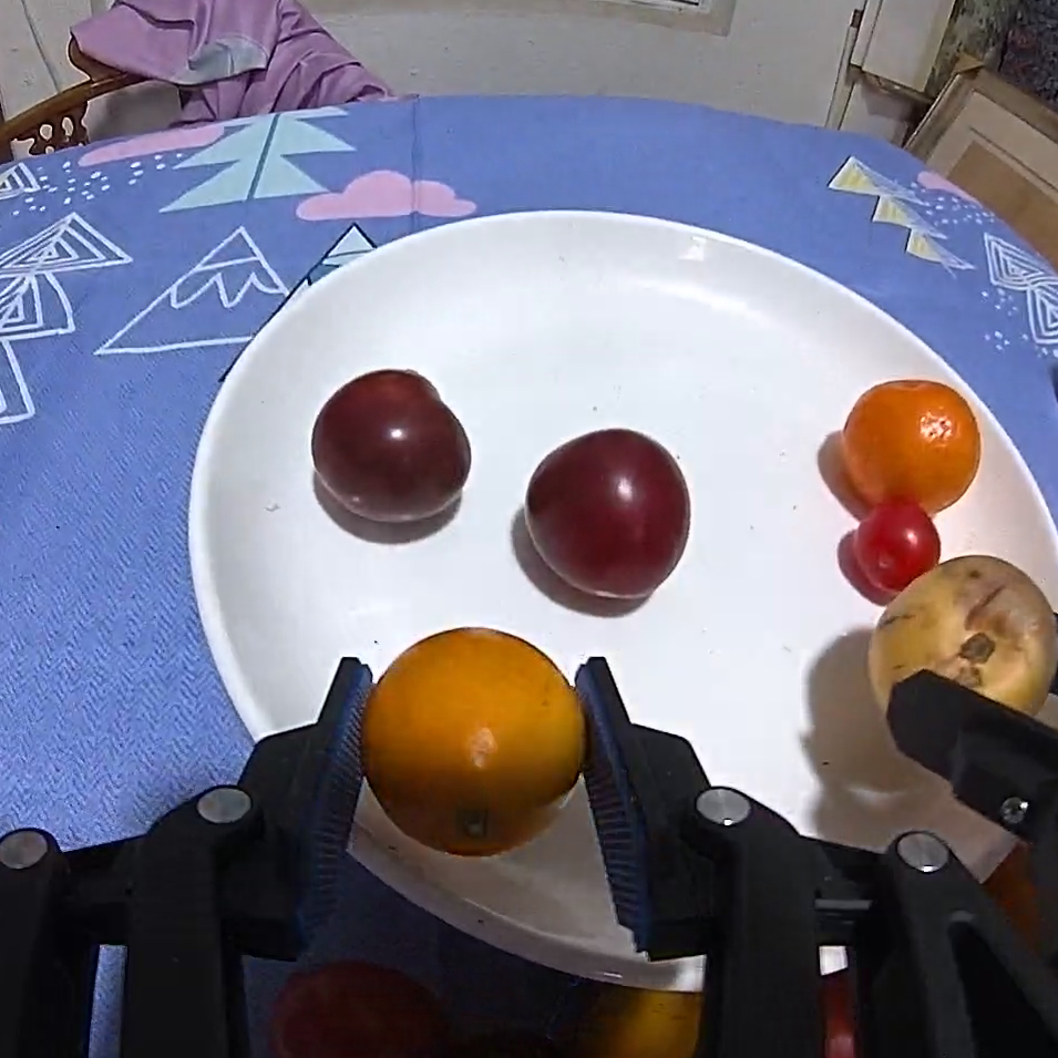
Input: Between the claim that the orange seen at (471,739) is further left than the small red tomato seen at (894,544) and the claim that the small red tomato seen at (894,544) is further left than the orange seen at (471,739), which is mistaken, the first claim or the second claim?
Output: The second claim.
Input: Going sideways from the left border of the picture to the yellow-brown pear, would the path cross the orange seen at (471,739)'s horizontal position?
Output: Yes.
Input: At a constant speed, which of the tangerine seen at (912,444) or the yellow-brown pear would the camera reach later if heading straight for it?
Output: The tangerine.
Input: Towing the yellow-brown pear and the tangerine seen at (912,444) away from the lens together, is the yellow-brown pear the trailing one?
Output: Yes.
